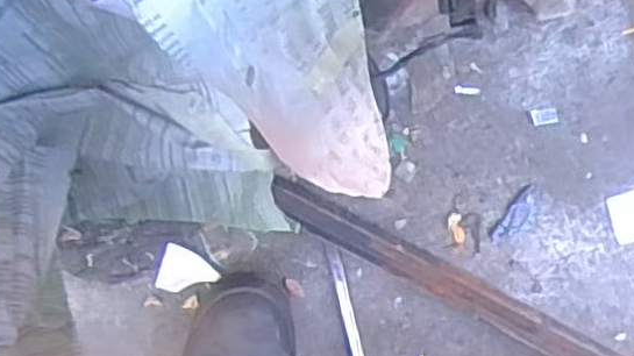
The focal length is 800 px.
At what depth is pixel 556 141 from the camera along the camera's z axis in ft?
2.858

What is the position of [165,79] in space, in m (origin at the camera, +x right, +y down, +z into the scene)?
(-0.069, -0.045, 0.375)

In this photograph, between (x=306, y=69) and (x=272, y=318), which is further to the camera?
(x=272, y=318)

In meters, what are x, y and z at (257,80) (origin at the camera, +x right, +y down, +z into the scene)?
(-0.026, -0.043, 0.362)

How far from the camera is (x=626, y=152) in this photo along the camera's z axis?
87.4cm

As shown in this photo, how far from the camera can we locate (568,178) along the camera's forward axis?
0.874m

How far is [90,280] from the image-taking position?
2.800 feet

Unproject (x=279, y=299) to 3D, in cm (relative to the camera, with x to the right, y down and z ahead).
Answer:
(-3.8, 12.5, 82.4)

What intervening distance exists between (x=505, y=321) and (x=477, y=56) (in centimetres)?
29.4

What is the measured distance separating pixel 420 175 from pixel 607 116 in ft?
0.715

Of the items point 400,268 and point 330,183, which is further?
point 400,268

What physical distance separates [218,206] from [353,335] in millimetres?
412

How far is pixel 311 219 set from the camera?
84.7cm

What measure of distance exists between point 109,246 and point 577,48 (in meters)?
0.541

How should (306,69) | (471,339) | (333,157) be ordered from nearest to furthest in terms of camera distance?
(306,69) < (333,157) < (471,339)

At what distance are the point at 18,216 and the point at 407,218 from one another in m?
0.516

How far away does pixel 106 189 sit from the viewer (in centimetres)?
50.3

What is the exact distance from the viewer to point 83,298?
85.9 centimetres

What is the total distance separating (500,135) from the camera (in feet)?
2.853

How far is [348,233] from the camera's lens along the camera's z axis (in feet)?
2.818

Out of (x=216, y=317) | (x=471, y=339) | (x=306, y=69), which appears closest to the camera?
(x=306, y=69)

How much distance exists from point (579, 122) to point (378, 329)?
1.042 ft
